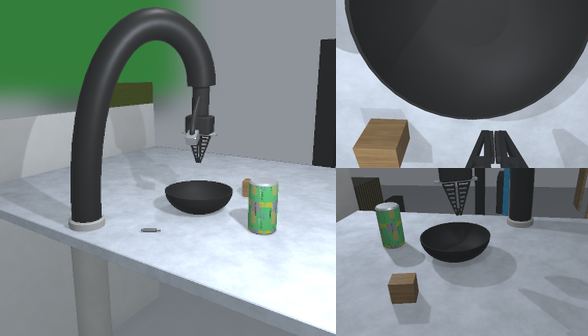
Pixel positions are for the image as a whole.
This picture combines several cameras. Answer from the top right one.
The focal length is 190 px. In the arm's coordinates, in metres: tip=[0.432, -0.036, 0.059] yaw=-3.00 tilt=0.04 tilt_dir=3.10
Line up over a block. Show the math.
Block: at (382, 144)
Going straight down, the gripper lands at: (482, 45)
Error right in the picture ~ -0.117 m
Error up in the picture ~ -0.116 m
Picture right, in the arm's axes = (cos(yaw), sin(yaw)) = (cos(-3.00), sin(-3.00)) = (-0.990, -0.141)
Picture up, in the arm's axes = (-sin(yaw), cos(yaw)) = (0.141, -0.990)
Move = error right * picture right + error up * picture up = -0.117 * (-0.990, -0.141) + (-0.116) * (0.141, -0.990) = (0.099, 0.131) m
Goal = tip + move = (0.432, -0.036) + (0.099, 0.131) = (0.531, 0.095) m
Distance to move = sqrt(0.099**2 + 0.131**2) = 0.164 m
Lined up already (within 0.02 m)? 0.164 >= 0.02, so no
